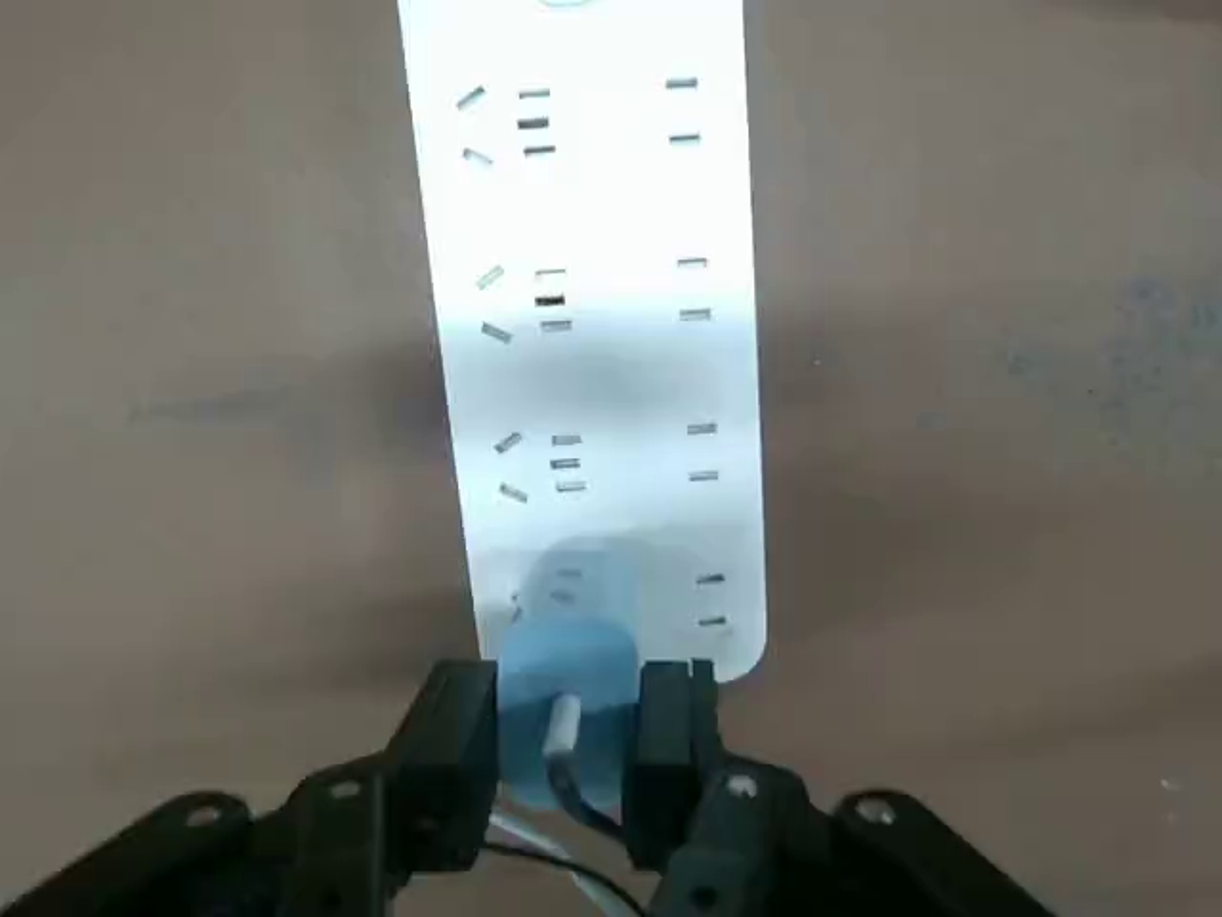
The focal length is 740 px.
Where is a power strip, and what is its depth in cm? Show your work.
Location: (583, 153)
Endpoints: (441, 345), (755, 331)
Size in the image = √((755 - 441)² + (345 - 331)²) = 314 px
Physical size ≈ 7.9 cm
Depth = focal length × physical size / size in the image = 740 × 7.9 / 314 = 18.6 cm
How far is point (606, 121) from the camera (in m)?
0.175
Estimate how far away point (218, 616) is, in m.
0.222
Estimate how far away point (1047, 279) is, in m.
0.209
